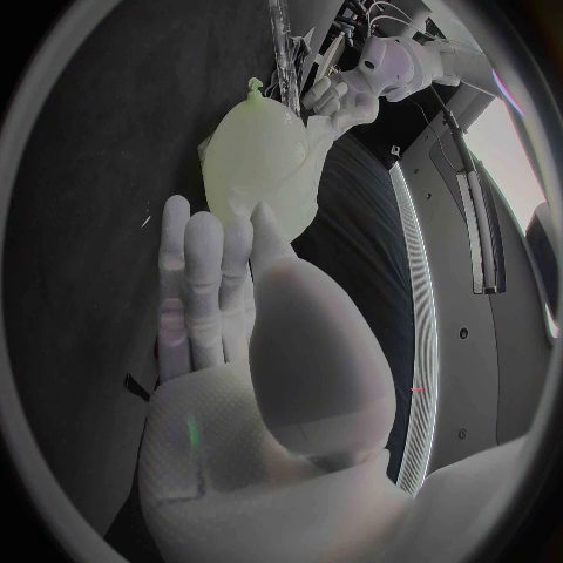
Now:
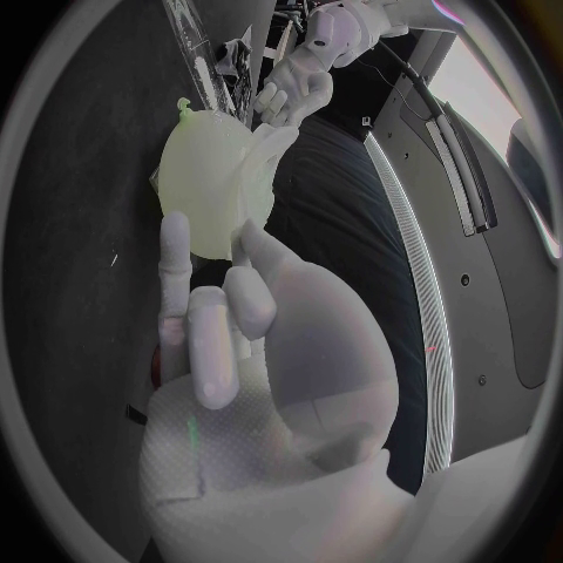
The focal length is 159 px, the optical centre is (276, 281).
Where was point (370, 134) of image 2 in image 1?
[396, 164]
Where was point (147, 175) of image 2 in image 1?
[196, 142]
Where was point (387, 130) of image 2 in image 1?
[414, 165]
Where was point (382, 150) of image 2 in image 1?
[406, 183]
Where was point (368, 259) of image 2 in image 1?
[375, 286]
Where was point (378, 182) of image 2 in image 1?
[396, 213]
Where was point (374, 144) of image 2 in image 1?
[399, 175]
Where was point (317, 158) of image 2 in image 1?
[342, 174]
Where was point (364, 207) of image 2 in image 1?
[379, 234]
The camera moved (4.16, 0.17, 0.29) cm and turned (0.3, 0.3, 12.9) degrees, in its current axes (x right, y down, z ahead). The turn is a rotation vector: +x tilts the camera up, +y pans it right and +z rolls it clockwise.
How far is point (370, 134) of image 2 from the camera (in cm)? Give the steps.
In image 1: (396, 164)
Lens distortion: too large to triangulate
Depth ≈ 187.5 cm
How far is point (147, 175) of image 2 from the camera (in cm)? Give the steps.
In image 1: (196, 142)
Lens distortion: too large to triangulate
Depth ≈ 14.3 cm
